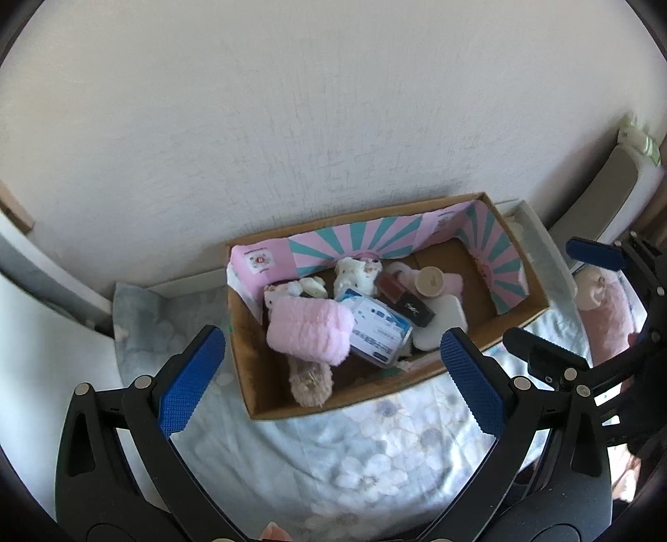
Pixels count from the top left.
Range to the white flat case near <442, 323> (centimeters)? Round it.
about 25 cm
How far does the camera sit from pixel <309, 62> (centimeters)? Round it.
about 12 cm
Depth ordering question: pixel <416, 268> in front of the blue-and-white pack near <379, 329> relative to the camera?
no
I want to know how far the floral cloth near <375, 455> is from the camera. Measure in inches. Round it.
about 9 in
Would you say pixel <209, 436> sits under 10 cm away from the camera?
no
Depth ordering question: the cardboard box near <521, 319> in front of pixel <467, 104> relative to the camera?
no
